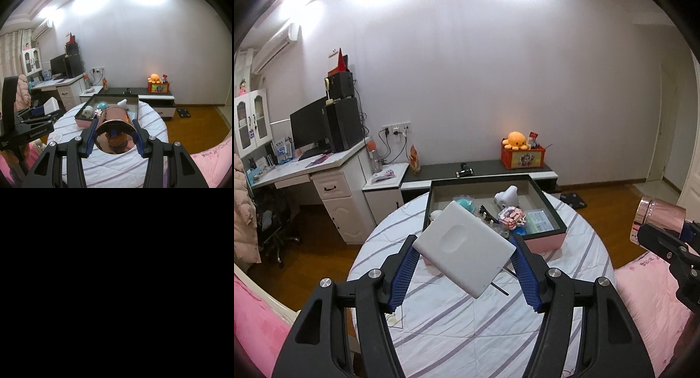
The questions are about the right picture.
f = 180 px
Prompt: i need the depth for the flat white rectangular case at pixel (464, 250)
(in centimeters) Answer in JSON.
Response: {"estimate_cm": 9.9}

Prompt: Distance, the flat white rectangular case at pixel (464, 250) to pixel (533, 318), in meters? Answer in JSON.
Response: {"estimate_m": 0.229}

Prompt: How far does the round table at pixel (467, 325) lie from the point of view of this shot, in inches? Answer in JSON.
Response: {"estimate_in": 8.5}

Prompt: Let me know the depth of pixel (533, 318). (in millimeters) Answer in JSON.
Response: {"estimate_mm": 214}

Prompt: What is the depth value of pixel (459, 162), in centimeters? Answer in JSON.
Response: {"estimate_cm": 152.3}

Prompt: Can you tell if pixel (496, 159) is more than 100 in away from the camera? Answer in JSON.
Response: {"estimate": false}

